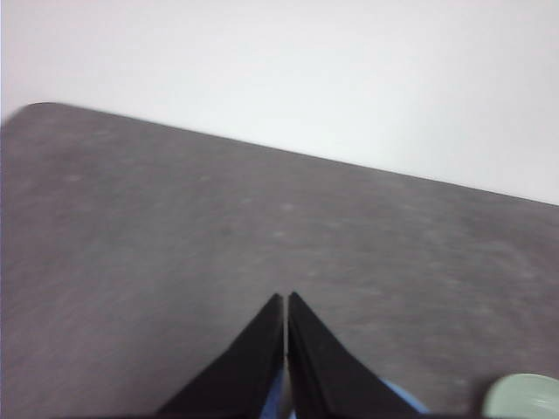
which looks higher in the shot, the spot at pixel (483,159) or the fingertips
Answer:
the spot at pixel (483,159)
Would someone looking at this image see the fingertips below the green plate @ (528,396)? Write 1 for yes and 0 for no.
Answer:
0
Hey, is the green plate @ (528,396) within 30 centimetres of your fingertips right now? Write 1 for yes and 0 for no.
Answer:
0
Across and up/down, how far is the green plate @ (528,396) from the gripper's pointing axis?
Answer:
right 26.1 centimetres / down 26.9 centimetres
